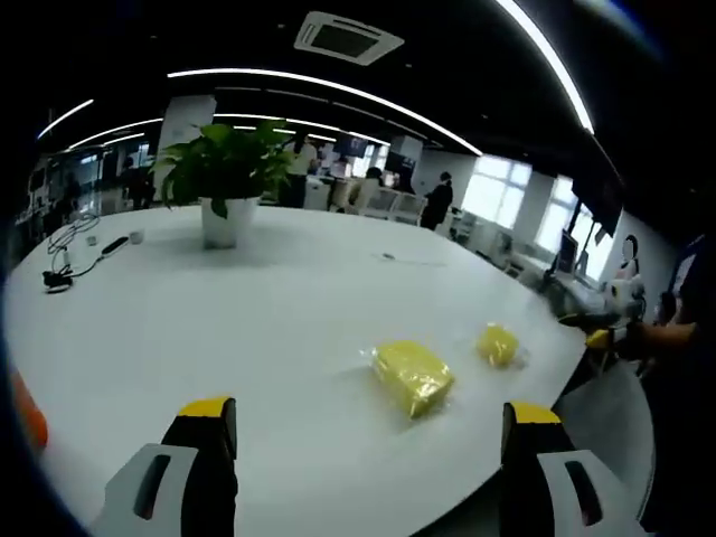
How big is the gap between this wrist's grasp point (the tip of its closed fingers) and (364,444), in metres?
0.131

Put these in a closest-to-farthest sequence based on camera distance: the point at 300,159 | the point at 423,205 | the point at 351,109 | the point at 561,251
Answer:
the point at 561,251
the point at 300,159
the point at 423,205
the point at 351,109

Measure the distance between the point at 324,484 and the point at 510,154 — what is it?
225.06 inches

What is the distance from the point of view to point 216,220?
44.7 cm

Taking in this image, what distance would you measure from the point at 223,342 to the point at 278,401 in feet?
0.371

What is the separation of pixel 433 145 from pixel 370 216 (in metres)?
4.436

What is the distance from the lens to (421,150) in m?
5.444

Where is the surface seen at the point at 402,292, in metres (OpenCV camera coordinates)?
(0.072, 0.006, 0.534)

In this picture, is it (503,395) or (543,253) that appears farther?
(543,253)

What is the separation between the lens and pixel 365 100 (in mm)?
3687

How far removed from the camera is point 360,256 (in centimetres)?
66.4

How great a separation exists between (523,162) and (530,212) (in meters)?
1.142

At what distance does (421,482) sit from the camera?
0.559ft

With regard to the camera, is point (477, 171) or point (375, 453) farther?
point (477, 171)

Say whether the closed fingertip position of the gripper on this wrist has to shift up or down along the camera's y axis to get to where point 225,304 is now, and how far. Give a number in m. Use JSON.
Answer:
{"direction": "up", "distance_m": 0.027}

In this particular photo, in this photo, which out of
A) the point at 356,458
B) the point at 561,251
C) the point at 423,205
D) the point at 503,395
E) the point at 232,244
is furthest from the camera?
the point at 423,205

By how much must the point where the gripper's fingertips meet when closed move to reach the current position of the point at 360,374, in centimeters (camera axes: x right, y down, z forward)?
(-0.9, 5.7, 16.5)

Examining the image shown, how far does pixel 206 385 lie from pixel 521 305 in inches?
33.97

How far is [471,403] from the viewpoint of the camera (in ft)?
0.924

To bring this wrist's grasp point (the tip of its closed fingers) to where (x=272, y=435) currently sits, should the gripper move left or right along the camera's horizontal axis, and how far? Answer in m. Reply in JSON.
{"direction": "left", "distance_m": 0.091}

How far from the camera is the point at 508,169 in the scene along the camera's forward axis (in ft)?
13.179

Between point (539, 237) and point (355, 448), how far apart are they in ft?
15.974

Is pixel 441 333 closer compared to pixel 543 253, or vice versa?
pixel 441 333

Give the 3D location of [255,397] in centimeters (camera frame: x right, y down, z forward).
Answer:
(-12.2, 11.5, 21.3)

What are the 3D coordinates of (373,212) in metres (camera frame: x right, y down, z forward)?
(0.035, -0.914, 2.685)

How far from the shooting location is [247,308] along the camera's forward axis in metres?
0.337

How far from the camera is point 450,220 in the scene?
4.165 m
